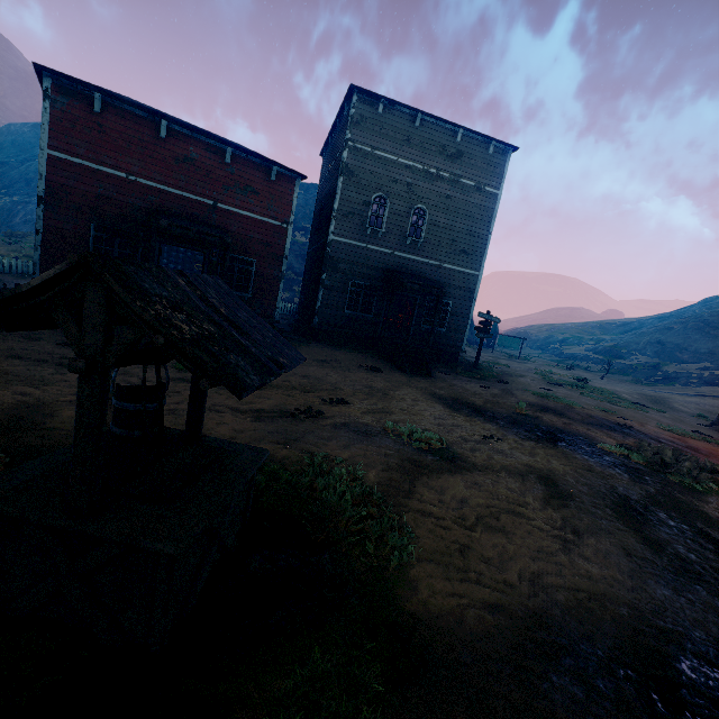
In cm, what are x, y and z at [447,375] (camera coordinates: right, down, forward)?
(394, 73, 1608)

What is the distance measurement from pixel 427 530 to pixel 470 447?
10.4ft

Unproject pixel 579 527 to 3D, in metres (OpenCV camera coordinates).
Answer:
(3.01, 2.30, 4.93)

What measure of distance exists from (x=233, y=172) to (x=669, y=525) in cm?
1571

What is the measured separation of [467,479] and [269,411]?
3714 millimetres

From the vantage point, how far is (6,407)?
16.5 ft

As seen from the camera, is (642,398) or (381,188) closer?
(381,188)

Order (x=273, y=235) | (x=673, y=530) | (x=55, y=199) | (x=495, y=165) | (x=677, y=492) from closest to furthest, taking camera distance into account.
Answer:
(x=673, y=530) < (x=677, y=492) < (x=55, y=199) < (x=273, y=235) < (x=495, y=165)

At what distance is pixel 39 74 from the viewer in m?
10.4

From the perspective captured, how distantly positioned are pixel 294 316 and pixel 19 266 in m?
17.6

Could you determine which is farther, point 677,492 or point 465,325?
point 465,325

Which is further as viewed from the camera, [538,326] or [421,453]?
[538,326]

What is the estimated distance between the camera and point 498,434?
27.6ft

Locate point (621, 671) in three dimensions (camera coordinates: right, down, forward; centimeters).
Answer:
(206, 245, 282)

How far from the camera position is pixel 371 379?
470 inches

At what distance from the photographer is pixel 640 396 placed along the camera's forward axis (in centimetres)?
2423

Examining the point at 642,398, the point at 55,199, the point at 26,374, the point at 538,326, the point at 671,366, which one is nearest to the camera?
the point at 26,374

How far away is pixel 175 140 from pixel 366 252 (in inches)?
328

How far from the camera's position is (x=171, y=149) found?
40.4 ft

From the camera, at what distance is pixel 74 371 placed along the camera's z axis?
6.40 ft

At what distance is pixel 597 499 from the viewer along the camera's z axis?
5.85 metres

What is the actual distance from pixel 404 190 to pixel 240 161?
23.7 ft

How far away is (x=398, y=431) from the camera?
6945mm
